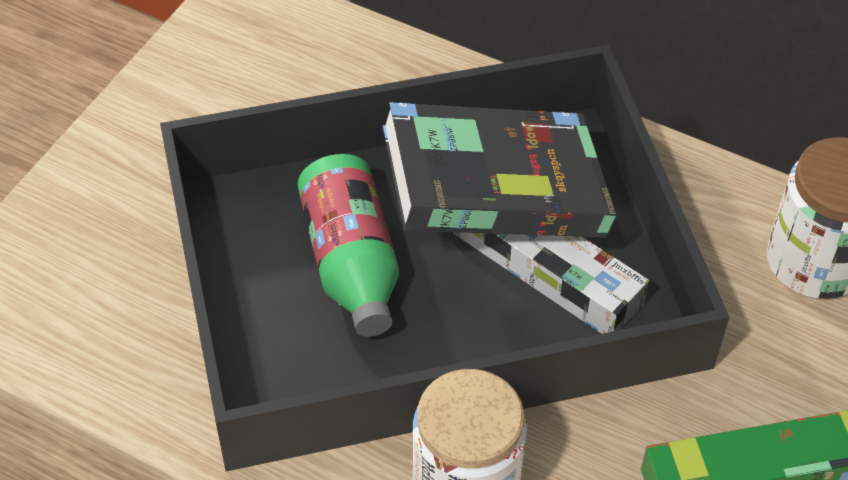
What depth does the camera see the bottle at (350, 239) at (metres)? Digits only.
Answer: 1.21
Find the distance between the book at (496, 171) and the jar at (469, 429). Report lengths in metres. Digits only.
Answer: 0.24
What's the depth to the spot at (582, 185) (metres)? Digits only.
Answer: 1.22
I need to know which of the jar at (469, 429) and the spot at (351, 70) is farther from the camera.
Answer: spot at (351, 70)
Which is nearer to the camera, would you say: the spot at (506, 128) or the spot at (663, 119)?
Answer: spot at (506, 128)
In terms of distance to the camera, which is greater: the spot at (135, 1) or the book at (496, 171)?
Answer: spot at (135, 1)
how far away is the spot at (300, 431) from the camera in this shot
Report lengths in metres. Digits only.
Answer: 1.14
